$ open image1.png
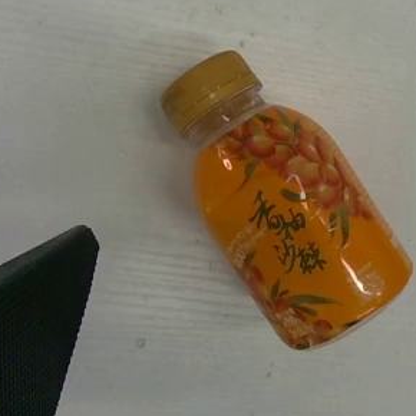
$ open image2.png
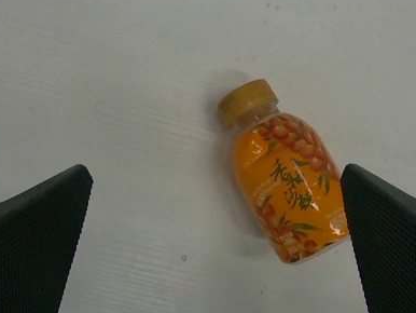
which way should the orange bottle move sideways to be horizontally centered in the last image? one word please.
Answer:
left
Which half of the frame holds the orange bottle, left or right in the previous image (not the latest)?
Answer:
right
